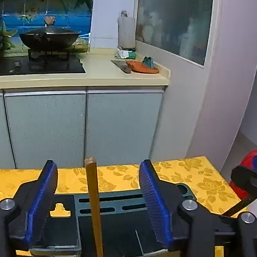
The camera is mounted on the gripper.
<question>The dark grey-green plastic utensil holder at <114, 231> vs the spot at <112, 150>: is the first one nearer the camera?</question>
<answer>yes</answer>
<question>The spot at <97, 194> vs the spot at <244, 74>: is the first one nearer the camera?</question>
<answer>yes</answer>
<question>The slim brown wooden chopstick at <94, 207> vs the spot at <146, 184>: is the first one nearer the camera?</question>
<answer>no</answer>
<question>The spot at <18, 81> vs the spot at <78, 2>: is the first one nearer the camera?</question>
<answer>yes</answer>
